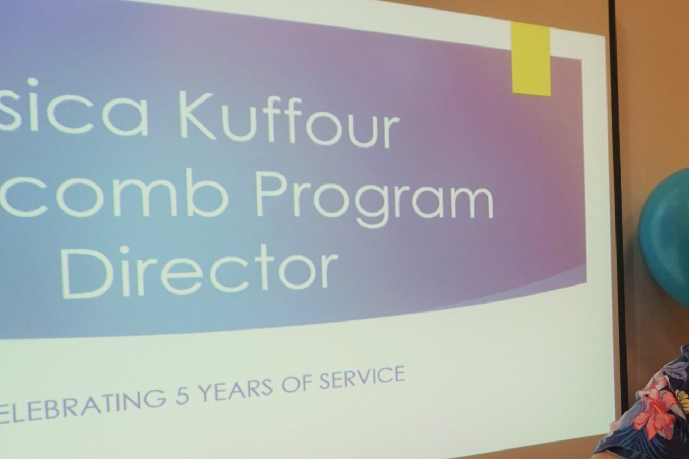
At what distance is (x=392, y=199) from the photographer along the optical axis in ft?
5.98

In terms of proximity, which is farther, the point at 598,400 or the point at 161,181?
the point at 598,400

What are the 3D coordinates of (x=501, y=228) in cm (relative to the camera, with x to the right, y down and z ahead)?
(40, 0, 195)

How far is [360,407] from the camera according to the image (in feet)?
5.68

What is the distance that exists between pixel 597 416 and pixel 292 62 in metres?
1.21

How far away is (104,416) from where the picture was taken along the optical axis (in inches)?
59.7

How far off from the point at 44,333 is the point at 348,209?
0.67 metres

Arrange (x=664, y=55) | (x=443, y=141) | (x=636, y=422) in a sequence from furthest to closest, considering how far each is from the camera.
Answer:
(x=664, y=55)
(x=443, y=141)
(x=636, y=422)

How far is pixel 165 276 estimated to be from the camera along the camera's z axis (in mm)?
1587

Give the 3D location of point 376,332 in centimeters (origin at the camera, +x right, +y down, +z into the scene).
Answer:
(8, 24, 176)

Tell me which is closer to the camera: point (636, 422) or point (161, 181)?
point (636, 422)

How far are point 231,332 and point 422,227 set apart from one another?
0.52m

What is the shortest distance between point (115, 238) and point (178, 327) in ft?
0.69

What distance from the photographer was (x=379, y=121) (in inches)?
72.0

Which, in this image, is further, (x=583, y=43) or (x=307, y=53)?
(x=583, y=43)

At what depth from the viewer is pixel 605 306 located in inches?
81.5

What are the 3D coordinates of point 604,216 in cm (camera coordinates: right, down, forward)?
(72, -4, 210)

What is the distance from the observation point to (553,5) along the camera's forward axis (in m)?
2.08

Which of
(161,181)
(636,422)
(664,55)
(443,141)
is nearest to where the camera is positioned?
(636,422)

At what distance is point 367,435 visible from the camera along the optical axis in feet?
5.70

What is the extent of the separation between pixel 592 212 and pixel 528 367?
18.7 inches

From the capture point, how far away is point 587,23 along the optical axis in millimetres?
2125

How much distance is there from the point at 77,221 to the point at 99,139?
0.17 metres
